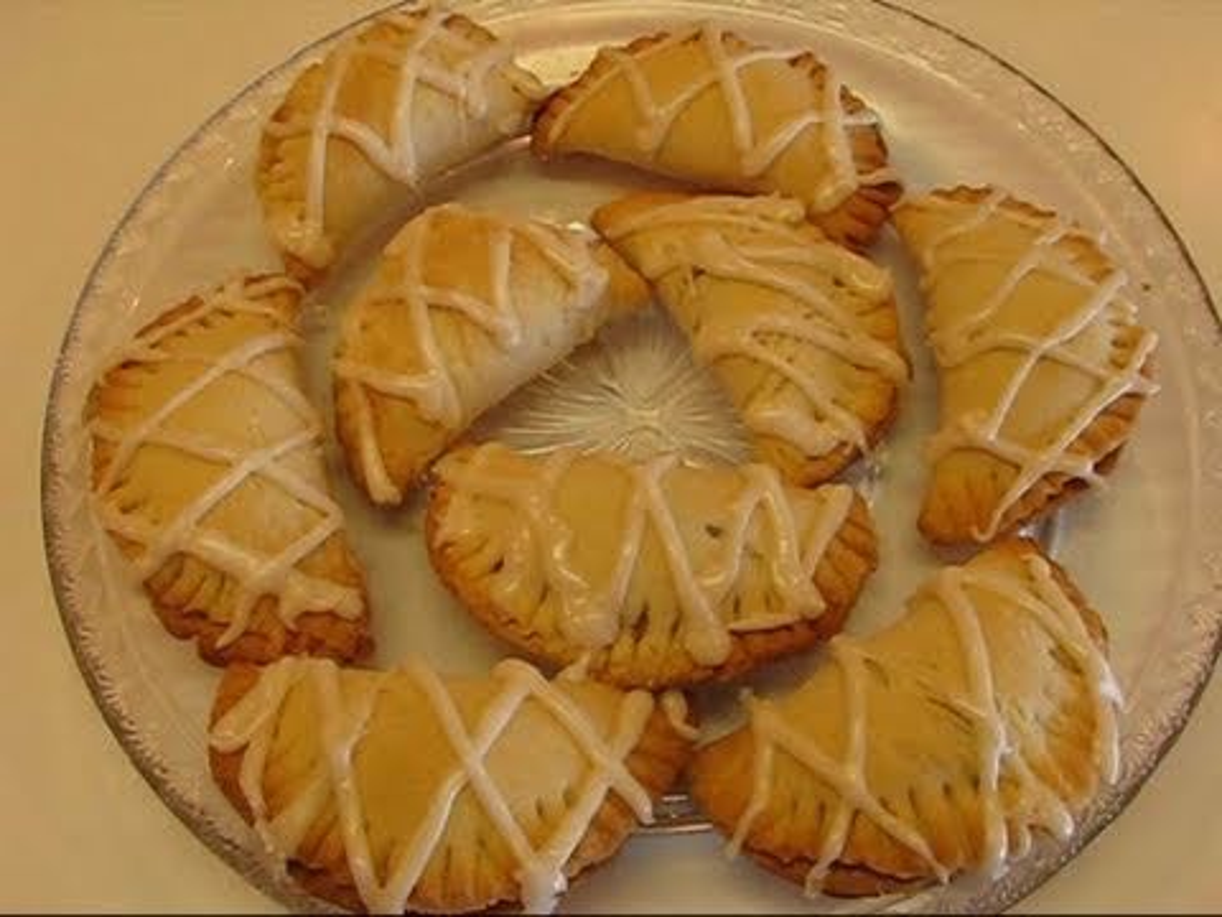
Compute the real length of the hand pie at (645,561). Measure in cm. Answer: 11.2
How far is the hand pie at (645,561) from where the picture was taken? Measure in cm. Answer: 64.4
